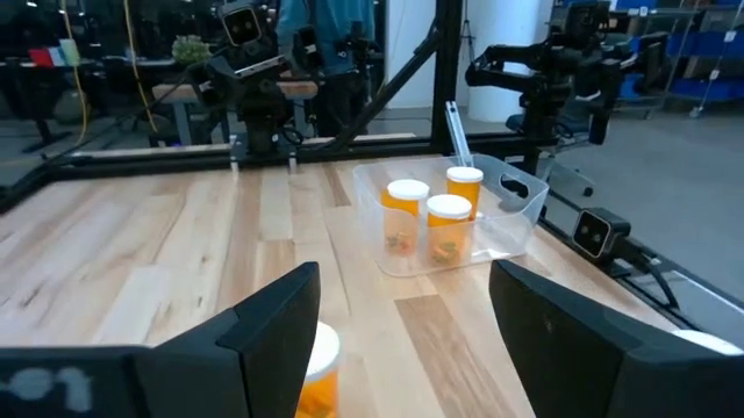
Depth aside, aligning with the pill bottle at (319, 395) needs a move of 1.7 inches to the left and 4.8 inches down.
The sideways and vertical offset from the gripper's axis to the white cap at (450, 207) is 2.7 inches to the right and 2.9 inches down.
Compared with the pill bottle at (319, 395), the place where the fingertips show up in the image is higher.
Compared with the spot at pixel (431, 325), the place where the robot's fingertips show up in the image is higher.
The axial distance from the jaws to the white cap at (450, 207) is 10.8 inches.
